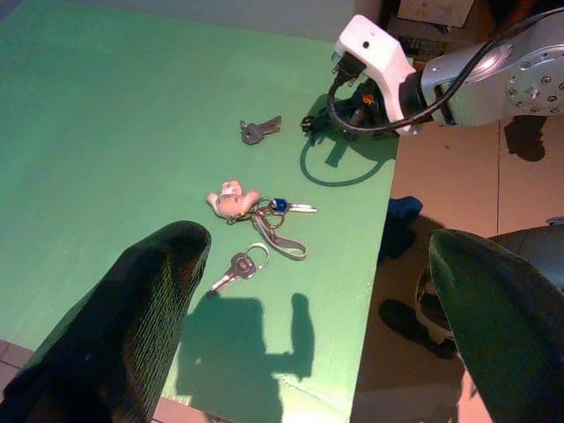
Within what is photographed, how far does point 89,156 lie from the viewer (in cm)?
38.9

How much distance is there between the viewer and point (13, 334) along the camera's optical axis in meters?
0.297

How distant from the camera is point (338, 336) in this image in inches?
11.78

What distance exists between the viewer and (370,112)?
338 mm

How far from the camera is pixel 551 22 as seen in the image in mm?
236

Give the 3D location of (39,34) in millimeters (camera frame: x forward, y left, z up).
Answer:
(496, 343, 253)

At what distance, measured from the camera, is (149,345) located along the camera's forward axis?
68 millimetres

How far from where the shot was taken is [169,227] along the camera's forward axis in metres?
0.091

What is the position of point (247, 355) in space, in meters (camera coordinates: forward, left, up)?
(0.291, 0.030, -0.115)

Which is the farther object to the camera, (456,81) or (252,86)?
(252,86)

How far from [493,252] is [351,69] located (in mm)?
263

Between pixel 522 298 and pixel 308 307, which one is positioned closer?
pixel 522 298

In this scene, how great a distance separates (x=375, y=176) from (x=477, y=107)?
119mm

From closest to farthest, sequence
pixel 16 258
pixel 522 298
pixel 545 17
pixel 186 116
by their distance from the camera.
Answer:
pixel 522 298, pixel 545 17, pixel 16 258, pixel 186 116

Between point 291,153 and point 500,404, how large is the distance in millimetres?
333

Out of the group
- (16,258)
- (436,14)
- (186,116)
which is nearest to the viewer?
(16,258)

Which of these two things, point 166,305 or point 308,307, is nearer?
point 166,305

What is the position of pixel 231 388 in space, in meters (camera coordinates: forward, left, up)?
(0.279, 0.041, -0.136)

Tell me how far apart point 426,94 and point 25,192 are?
1.310 ft

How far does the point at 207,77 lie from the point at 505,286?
0.443 meters

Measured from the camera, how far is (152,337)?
6.9 cm

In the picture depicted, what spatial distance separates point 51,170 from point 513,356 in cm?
43.6

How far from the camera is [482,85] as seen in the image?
10.32 inches
